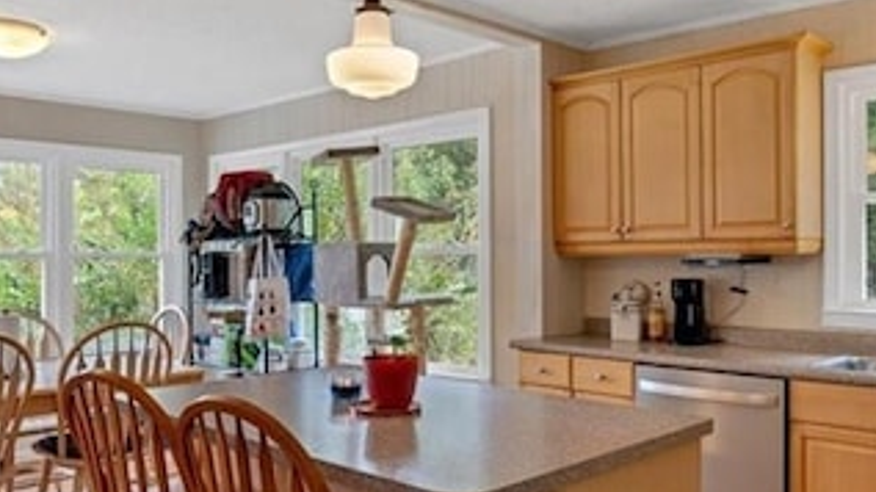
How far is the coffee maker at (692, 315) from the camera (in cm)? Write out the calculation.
Edge pixels: (688, 276), (691, 344)
Actual span ≈ 30.0 cm
Apparent span = √((691 - 688)² + (344 - 276)²) = 68 px
Focal length ≈ 870 px
Depth = focal length × actual span / apparent span = 870 × 30.0 / 68 = 383.8 cm
